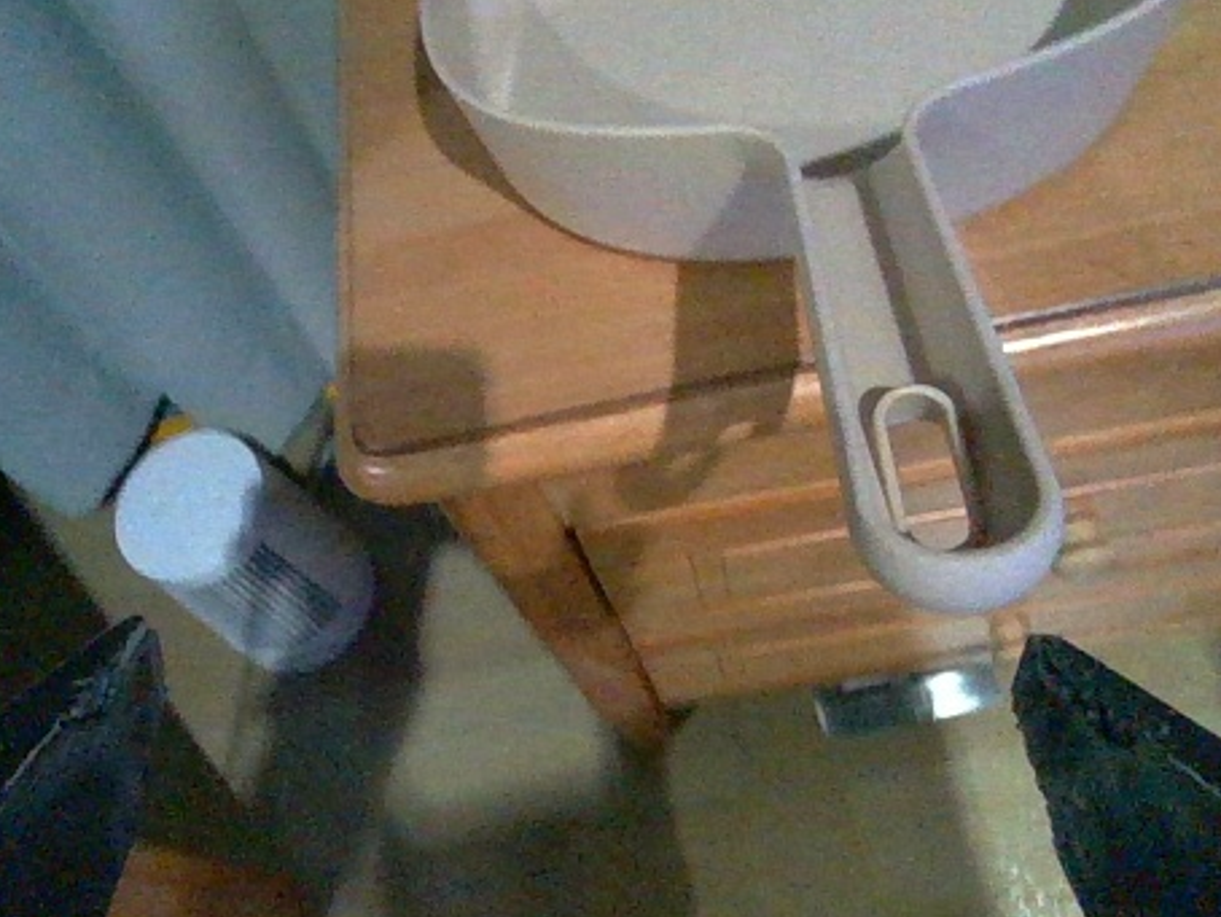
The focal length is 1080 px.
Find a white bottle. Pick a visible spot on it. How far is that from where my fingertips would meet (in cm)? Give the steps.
Where the fingertips would meet: pixel (585, 666), depth ≈ 10.2 cm
White bottle: pixel (238, 549), depth ≈ 70.9 cm
Ahead = object depth − fingertip depth = 70.9 − 10.2 = 60.7 cm
Right of the fingertips ≈ -17.6 cm
Down from the fingertips ≈ 5.1 cm
Straight-line distance = √(ahead² + right² + down²) = √(60.7² + (-17.6)² + 5.1²) = 63.4 cm
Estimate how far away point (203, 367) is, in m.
0.742
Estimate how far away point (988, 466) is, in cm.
18.4
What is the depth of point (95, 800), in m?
0.084
